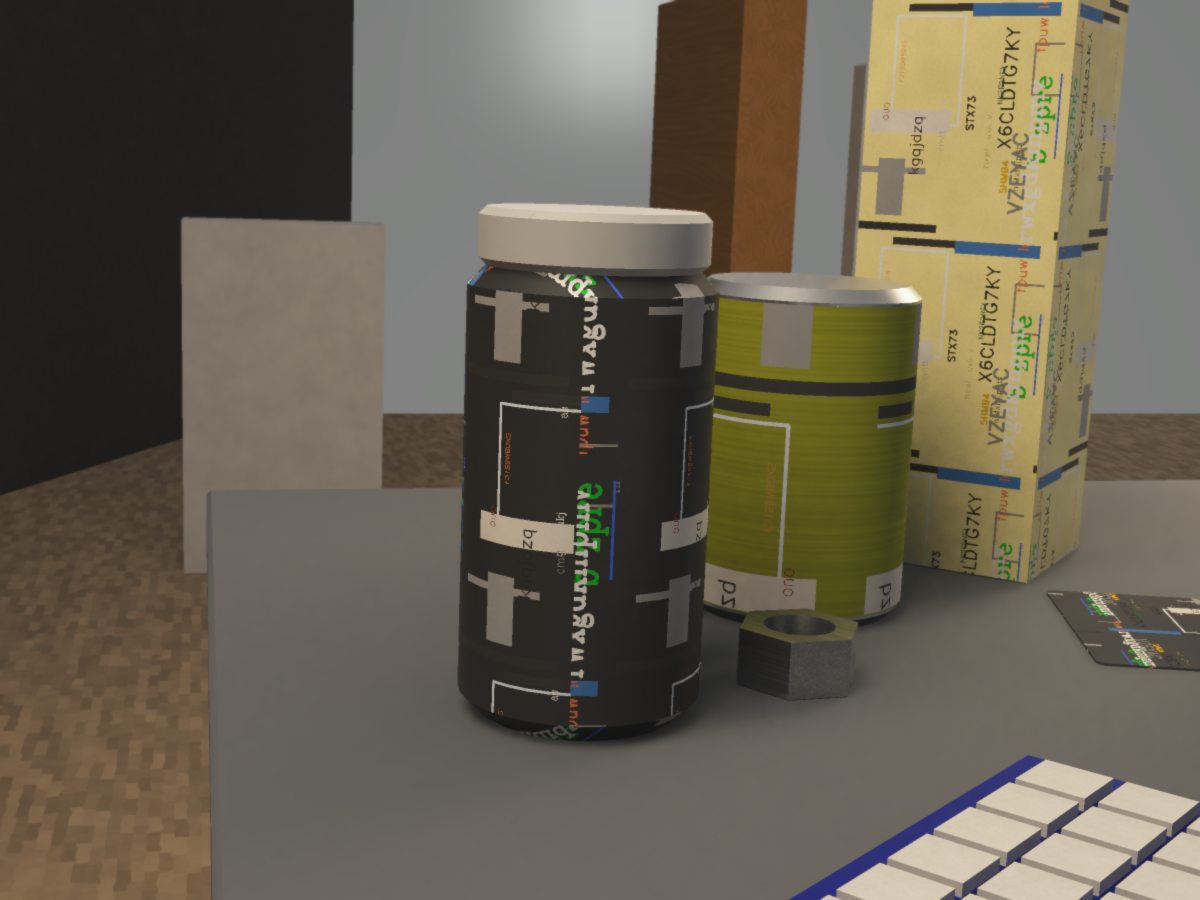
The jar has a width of 6.4cm.
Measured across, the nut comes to 3.3cm.
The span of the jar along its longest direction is 13.5cm.
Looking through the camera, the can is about 51.3cm away.
